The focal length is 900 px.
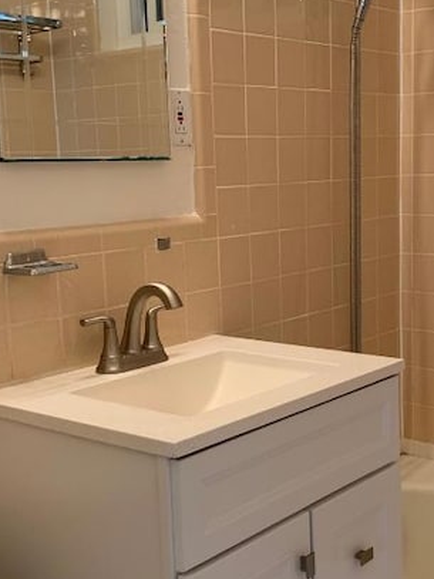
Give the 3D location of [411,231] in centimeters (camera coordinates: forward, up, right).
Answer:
(260, 17, 57)

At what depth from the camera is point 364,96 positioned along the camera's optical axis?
7.96 ft

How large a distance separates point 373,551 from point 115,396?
0.56m

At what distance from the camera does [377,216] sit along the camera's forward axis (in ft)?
8.28

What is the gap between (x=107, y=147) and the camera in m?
1.77

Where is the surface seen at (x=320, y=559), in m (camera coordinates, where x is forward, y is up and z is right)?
(1.53, -0.46, 0.18)

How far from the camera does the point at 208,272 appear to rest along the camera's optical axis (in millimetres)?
1995

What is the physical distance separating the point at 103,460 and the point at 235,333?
30.4 inches

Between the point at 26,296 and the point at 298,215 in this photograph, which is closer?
the point at 26,296

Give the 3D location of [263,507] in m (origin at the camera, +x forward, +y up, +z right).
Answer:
(1.41, -0.34, 0.07)

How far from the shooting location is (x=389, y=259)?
2583 millimetres

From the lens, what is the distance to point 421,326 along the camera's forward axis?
2613 mm

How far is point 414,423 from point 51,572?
1460 millimetres

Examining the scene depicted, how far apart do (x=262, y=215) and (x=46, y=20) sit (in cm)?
70

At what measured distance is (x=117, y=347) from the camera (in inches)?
67.3

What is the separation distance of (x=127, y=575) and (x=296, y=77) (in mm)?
1309

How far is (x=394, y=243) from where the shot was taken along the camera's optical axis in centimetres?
261

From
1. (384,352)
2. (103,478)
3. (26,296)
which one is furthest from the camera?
(384,352)

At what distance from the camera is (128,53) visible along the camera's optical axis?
181 cm

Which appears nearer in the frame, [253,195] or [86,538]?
[86,538]

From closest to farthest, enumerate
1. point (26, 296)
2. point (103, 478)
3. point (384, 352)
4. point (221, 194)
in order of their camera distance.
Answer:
point (103, 478), point (26, 296), point (221, 194), point (384, 352)

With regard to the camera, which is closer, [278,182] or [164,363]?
[164,363]

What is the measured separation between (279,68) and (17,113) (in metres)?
0.76
